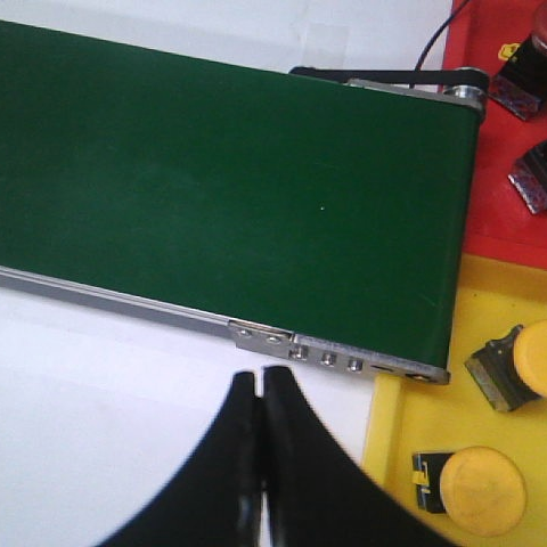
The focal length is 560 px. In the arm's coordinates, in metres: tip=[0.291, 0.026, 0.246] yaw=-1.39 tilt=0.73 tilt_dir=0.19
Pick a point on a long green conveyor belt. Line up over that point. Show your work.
Long green conveyor belt: at (259, 199)
Where the gripper would land: (275, 452)
Gap right in the picture ≈ -0.006 m
Gap up in the picture ≈ 0.130 m
Picture right, in the arm's axes = (cos(yaw), sin(yaw)) = (cos(-1.39), sin(-1.39)) = (0.180, -0.984)
Picture up, in the arm's axes = (-sin(yaw), cos(yaw)) = (0.984, 0.180)
Move = gap right * picture right + gap up * picture up = -0.006 * (0.180, -0.984) + 0.130 * (0.984, 0.180) = (0.127, 0.029) m
New position = tip + move = (0.291, 0.026) + (0.127, 0.029) = (0.418, 0.055) m
Distance to move = sqrt(0.127^2 + 0.029^2) = 0.130 m
Lined up before the move (within 0.02 m)? 0.130 >= 0.02, so no
